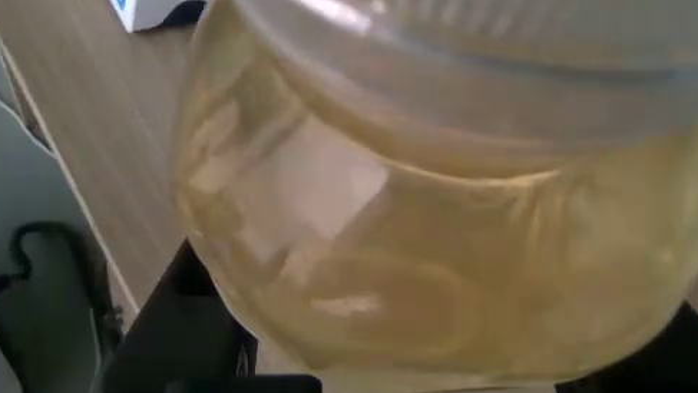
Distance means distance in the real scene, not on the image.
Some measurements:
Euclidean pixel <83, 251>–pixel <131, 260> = 29.3 inches
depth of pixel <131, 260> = 13.2 inches
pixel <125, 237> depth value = 13.4 inches
